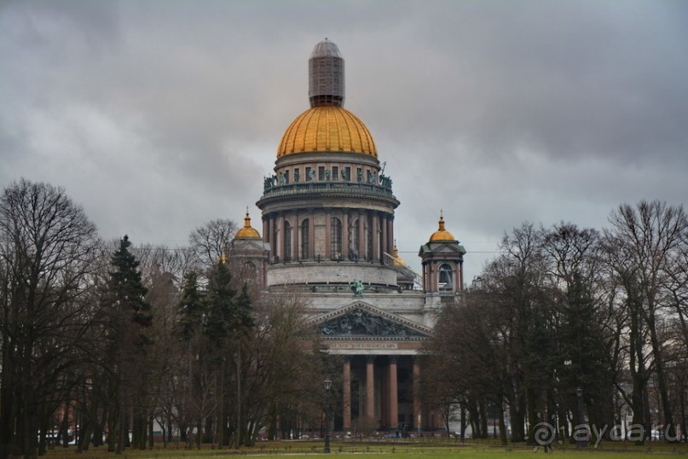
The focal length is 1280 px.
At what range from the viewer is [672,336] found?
75562 mm

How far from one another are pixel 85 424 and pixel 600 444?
30.4 m

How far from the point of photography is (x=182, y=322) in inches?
2891

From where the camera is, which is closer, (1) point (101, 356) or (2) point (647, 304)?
(1) point (101, 356)

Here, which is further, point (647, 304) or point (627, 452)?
point (647, 304)

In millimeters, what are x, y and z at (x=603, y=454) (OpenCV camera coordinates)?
(11567, 10026, 57281)

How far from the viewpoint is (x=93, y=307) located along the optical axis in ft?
217

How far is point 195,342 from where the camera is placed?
248ft

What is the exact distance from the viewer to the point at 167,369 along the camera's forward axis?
247ft

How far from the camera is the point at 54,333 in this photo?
5953 cm

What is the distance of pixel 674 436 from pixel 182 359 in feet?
98.2

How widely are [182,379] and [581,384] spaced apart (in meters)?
24.2

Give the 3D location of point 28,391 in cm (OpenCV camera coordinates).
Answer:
(-1444, 740, 5875)

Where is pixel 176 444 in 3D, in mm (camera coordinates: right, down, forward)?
(-10301, 13218, 79125)

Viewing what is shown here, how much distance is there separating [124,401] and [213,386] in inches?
437

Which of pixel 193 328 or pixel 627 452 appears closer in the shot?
pixel 627 452

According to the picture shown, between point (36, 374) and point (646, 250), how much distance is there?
38.4 m

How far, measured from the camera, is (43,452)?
223 feet

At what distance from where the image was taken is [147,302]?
229 feet

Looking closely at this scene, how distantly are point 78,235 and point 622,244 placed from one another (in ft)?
110

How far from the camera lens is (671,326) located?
7756cm
